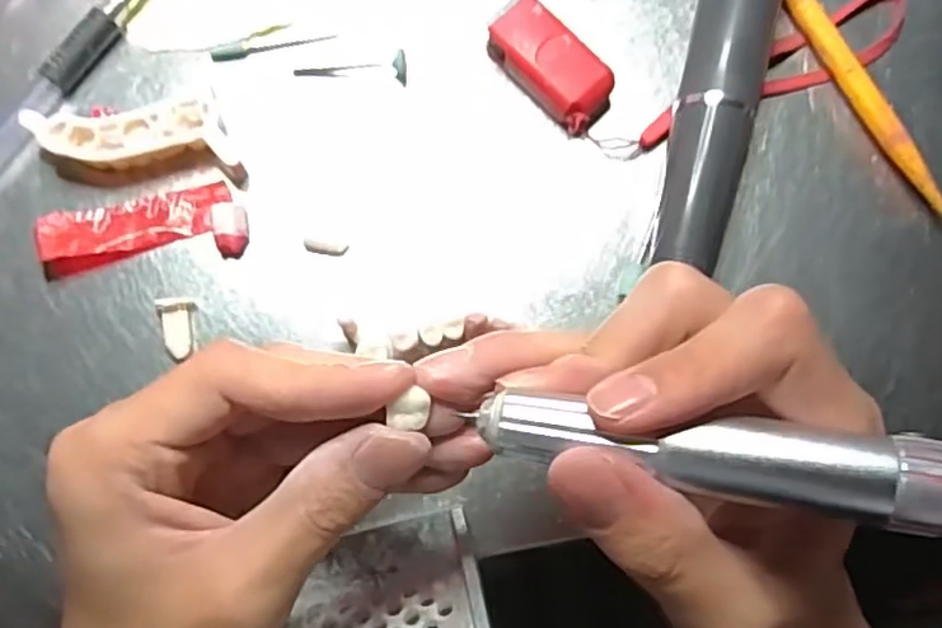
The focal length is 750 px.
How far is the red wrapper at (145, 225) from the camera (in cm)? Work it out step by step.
Edges: (36, 249), (231, 198)
Actual size: about 6.8 cm
Apparent size = sqrt((231 - 36)^2 + (249 - 198)^2) = 202 px
Distance from the camera = focal length * actual size / apparent size = 750 * 6.8 / 202 = 25.2 cm
